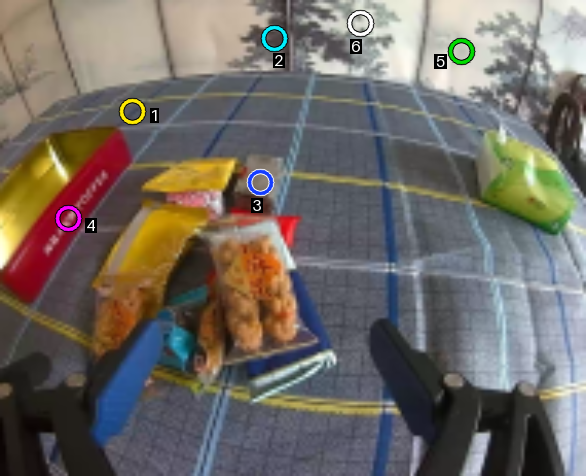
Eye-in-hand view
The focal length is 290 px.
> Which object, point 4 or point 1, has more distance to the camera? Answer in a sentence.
Looking at point 4 and point 1, the one further back is point 1.
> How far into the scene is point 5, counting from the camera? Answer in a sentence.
Looking through the camera, point 5 is about 78.6cm away.
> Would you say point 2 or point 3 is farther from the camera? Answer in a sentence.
Comparing point 3 and point 2, the more distant object is point 2.
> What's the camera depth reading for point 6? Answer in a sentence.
The depth of point 6 is 77.3cm.
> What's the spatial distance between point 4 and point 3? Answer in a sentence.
Point 3 lies at a distance from point 4 of about 20.4cm.
